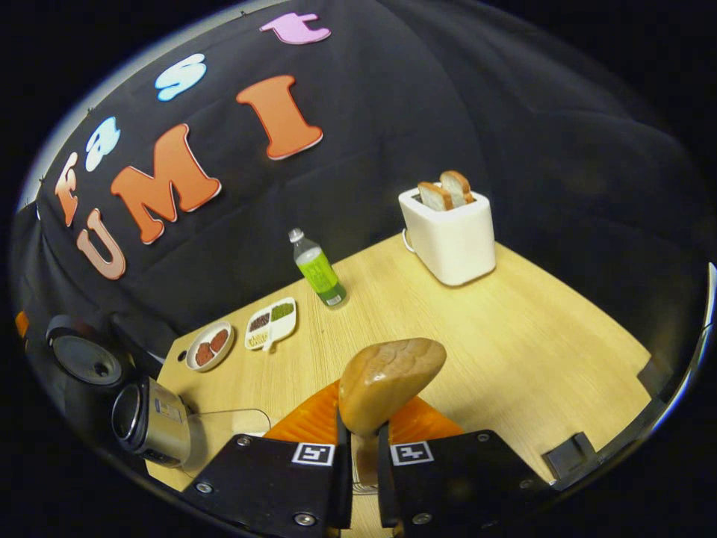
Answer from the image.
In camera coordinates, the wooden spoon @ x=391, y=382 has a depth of 0.073 m.
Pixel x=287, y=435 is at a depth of 0.074 m.
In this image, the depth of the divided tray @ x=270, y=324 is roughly 0.566 m.
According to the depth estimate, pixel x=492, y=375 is 0.253 m from the camera.
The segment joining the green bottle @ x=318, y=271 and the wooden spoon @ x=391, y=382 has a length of 0.424 m.
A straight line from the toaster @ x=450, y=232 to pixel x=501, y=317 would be 0.177 m long.
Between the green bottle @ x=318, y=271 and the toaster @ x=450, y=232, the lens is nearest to the toaster.
